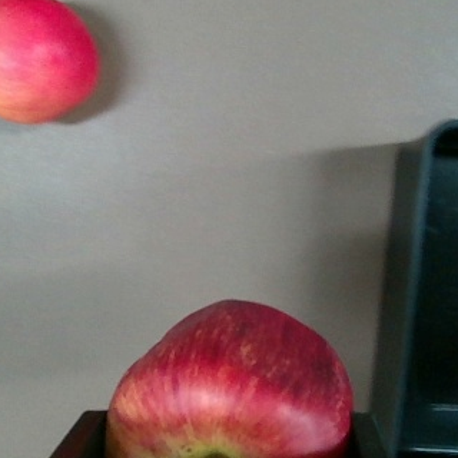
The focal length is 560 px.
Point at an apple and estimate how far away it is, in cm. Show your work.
Position in the image: (226, 432)
Opposite edges: (106, 431), (344, 449)
Span in the image = sqrt((344 - 106)^2 + (449 - 431)^2) = 239 px
Real span: about 6.1 cm
Distance = focal length * real span / span in the image = 560 * 6.1 / 239 = 14.3 cm
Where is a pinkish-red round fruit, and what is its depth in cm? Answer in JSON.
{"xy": [23, 53], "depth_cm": 29.7}
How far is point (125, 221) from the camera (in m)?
0.383
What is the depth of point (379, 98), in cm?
36.4
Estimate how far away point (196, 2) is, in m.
0.356
